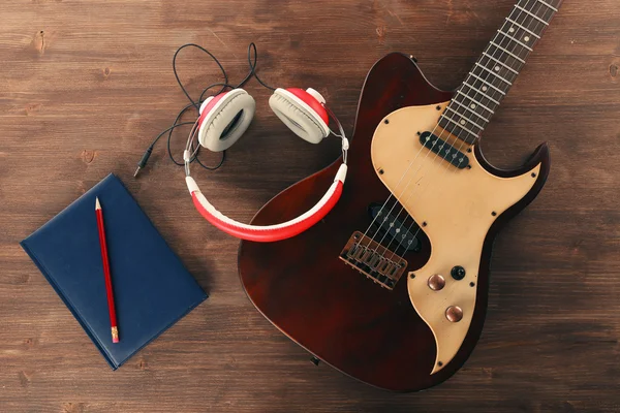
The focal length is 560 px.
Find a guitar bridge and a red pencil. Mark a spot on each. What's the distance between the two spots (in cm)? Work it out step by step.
Guitar bridge: at (373, 260), depth ≈ 70.2 cm
Red pencil: at (106, 272), depth ≈ 75.8 cm
Offset in the image plane ≈ 35.4 cm
Depth offset = 75.8 - 70.2 = 5.6 cm
Total distance = √(offset in the image plane² + depth offset²) = √(35.4² + 5.6²) = 35.8 cm
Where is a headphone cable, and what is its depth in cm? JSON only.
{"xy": [198, 102], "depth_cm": 79.2}
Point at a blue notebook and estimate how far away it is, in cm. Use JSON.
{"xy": [130, 269], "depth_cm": 76.7}
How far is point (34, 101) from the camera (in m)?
0.795
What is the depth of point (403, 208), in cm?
71.0
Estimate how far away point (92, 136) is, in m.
0.792
